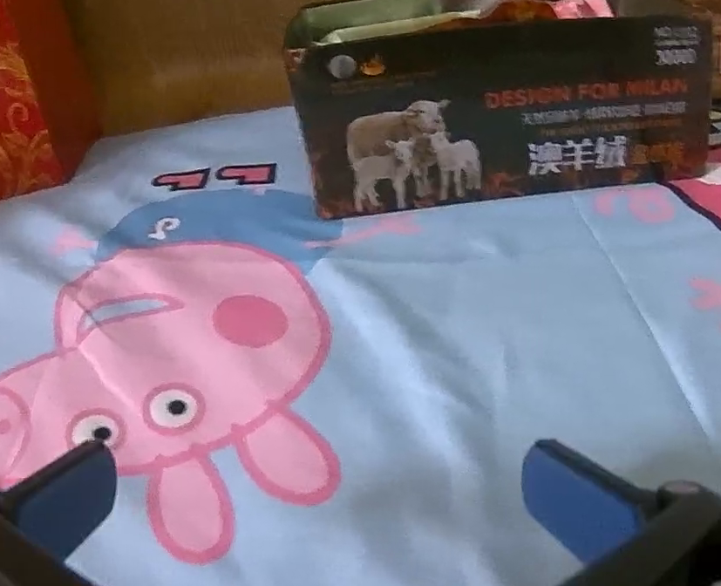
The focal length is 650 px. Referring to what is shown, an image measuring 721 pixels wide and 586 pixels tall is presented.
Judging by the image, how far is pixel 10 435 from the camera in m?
0.214

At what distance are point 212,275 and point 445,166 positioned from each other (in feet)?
0.374

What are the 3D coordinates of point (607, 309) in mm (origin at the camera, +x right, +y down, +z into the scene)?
(91, 6, 227)

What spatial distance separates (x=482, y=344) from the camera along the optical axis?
0.730 ft

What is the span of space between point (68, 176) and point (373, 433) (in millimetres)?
316

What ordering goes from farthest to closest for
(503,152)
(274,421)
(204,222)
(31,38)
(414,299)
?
1. (31,38)
2. (204,222)
3. (503,152)
4. (414,299)
5. (274,421)

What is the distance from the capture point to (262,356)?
0.233 meters

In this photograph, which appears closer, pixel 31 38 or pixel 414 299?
pixel 414 299

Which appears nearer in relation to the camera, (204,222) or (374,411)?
(374,411)

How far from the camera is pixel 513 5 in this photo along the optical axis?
334mm

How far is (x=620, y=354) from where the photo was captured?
0.209 meters

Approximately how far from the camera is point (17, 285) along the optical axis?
0.965ft

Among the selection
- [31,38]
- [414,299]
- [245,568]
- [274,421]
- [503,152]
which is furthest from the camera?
[31,38]

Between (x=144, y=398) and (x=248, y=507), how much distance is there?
6.6cm

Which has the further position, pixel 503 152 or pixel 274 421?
pixel 503 152

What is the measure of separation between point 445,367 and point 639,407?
67mm

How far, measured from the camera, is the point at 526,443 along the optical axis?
7.40 inches

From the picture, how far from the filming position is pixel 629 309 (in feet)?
0.738

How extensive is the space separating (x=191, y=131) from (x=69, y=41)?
0.123 m

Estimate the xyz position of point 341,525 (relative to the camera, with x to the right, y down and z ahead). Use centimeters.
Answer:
(-0.5, 6.5, 17.4)

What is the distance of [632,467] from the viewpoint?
0.173m

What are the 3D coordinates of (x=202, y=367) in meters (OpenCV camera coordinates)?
(-0.058, 0.027, 0.233)

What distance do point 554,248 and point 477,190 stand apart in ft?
0.171
